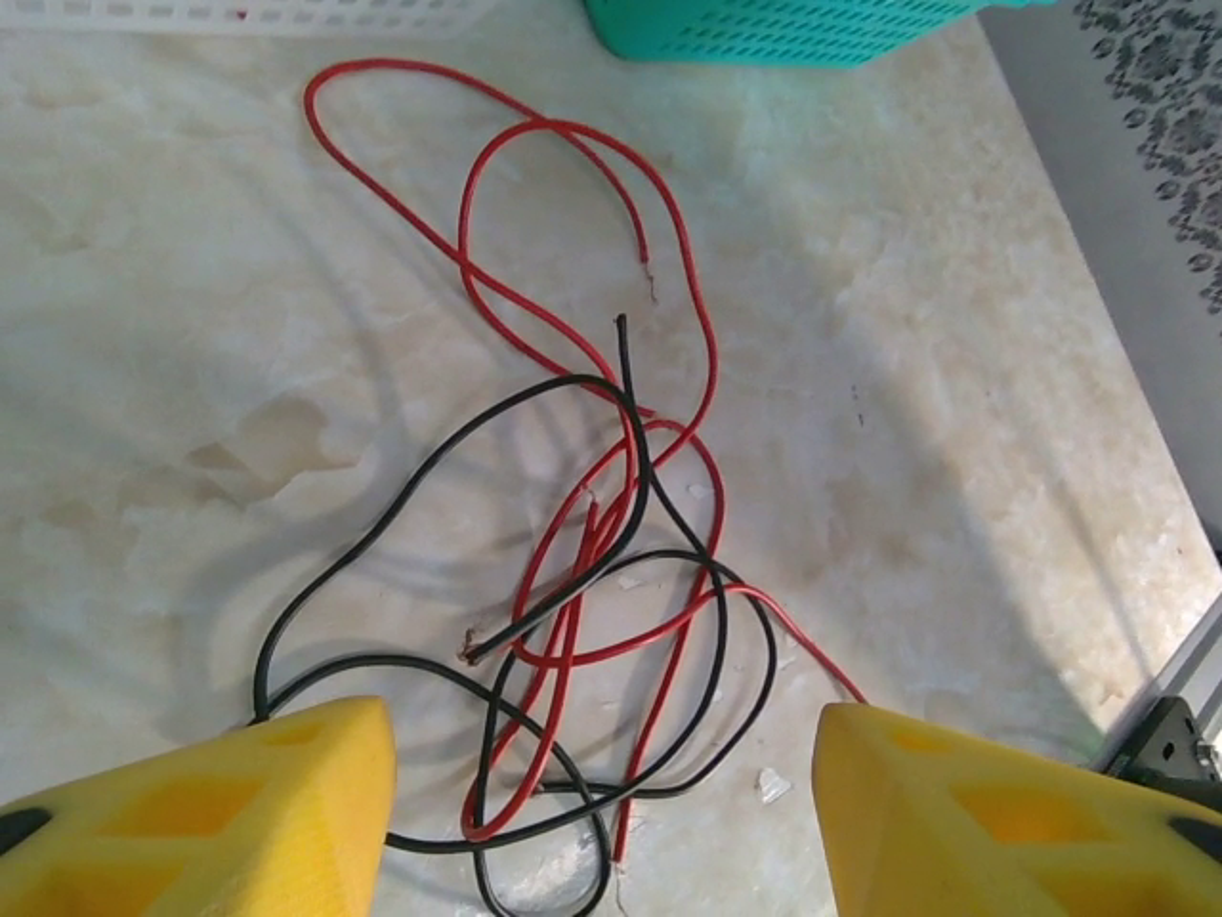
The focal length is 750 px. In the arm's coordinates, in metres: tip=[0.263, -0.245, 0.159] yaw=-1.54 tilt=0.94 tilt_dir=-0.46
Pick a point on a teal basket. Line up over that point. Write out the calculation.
Teal basket: pixel (816, 33)
Spot straight below the gripper: (322, 733)
Offset right in the image ≈ 0.176 m
Offset up in the image ≈ 0.318 m
Image right, in the arm's axes = (cos(yaw), sin(yaw)) = (cos(-1.54), sin(-1.54)) = (0.031, -1.000)
Image up, in the arm's axes = (-sin(yaw), cos(yaw)) = (1.000, 0.031)
Move = offset right · image right + offset up · image up = 0.176 · (0.031, -1.000) + 0.318 · (1.000, 0.031) = (0.323, -0.166) m
Goal = tip + move = (0.263, -0.245) + (0.323, -0.166) = (0.586, -0.411) m
Distance to move = √(0.323² + (-0.166)²) = 0.363 m
Lined up already (within 0.02 m)? 0.363 ≥ 0.02, so no
